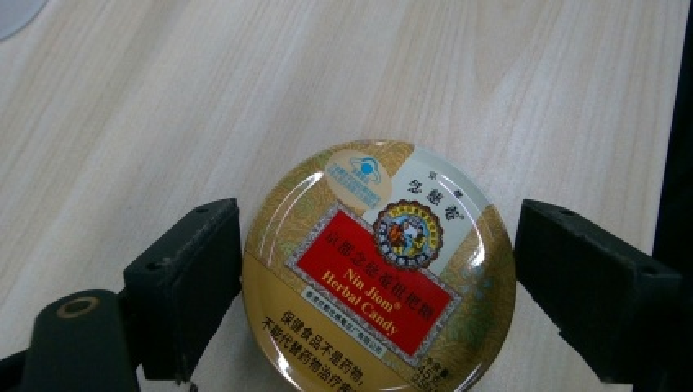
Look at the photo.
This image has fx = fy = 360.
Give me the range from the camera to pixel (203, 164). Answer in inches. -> about 4.7 inches
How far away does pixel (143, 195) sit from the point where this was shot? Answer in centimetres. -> about 11.5 centimetres
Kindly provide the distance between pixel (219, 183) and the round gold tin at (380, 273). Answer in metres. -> about 0.062 metres
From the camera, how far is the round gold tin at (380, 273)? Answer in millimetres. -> about 90 millimetres
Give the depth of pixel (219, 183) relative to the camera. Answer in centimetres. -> about 11.7 centimetres
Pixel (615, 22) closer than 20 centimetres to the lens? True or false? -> true
